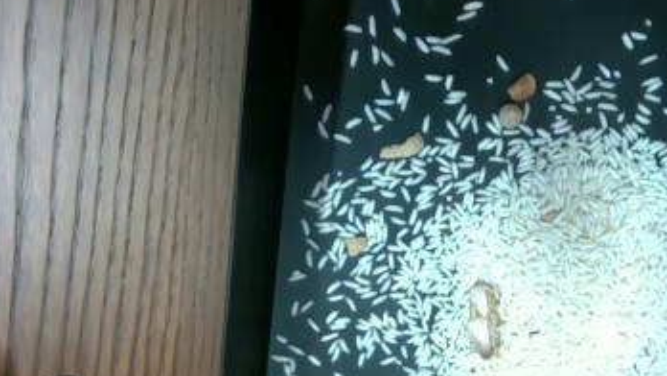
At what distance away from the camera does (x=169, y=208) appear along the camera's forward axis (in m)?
0.244

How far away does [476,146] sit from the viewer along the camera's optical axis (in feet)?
0.744

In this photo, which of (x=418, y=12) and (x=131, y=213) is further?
(x=131, y=213)

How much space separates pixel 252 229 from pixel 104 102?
0.232 feet

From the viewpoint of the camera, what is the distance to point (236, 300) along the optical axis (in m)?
0.249

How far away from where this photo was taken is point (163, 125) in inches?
9.32

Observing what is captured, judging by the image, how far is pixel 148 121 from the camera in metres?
0.237

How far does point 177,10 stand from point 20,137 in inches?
3.03

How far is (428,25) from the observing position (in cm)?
21.9

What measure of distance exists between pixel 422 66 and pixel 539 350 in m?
0.121

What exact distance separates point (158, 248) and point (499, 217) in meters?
0.132

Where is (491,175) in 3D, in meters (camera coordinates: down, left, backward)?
(-0.005, -0.059, -0.229)

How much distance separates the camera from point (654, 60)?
21.4cm

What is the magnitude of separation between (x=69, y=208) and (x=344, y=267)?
0.107 metres

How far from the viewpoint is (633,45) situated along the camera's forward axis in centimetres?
21.4

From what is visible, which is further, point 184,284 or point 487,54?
point 184,284

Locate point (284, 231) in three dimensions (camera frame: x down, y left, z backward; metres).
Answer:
(0.016, 0.018, -0.241)

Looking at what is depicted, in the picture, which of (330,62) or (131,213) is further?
(131,213)

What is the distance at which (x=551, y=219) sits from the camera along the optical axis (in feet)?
0.755

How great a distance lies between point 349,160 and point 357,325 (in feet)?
0.218

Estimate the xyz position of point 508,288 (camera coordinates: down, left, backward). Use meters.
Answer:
(0.039, -0.069, -0.238)
